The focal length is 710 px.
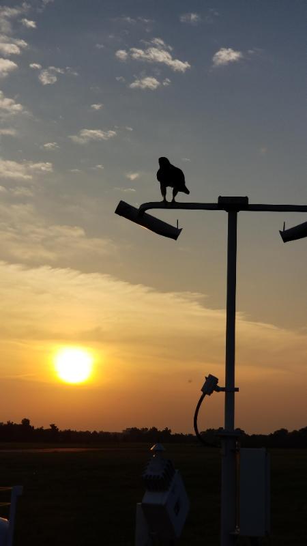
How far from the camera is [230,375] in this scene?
33.2 feet

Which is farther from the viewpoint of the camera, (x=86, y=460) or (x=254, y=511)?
(x=86, y=460)

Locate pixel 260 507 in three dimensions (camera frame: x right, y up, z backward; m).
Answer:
(1.47, -3.20, -9.71)

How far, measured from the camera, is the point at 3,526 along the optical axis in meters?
9.24

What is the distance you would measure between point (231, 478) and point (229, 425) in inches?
28.3

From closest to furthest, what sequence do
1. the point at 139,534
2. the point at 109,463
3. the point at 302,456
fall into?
1. the point at 139,534
2. the point at 109,463
3. the point at 302,456

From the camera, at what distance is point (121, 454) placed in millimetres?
66625

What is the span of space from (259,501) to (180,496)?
1288 millimetres

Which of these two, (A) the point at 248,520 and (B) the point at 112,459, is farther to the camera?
(B) the point at 112,459

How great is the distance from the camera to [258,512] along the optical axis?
31.8 ft

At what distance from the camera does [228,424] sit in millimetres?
9977

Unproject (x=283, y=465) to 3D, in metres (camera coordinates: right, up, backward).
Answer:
(9.18, -13.56, -50.19)

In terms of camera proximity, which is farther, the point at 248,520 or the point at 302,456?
the point at 302,456

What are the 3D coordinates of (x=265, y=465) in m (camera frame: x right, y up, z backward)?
(1.56, -2.68, -9.89)

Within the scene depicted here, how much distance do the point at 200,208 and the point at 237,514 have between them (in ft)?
14.5

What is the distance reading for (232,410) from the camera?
9977mm

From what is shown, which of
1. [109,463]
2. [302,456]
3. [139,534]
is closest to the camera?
[139,534]

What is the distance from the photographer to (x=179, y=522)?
906 centimetres

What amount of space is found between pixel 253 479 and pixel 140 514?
1729 mm

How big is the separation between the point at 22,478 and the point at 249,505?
30.4 meters

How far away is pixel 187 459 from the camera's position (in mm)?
56625

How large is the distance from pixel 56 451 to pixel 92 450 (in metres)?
7.27

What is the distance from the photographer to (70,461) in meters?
53.7
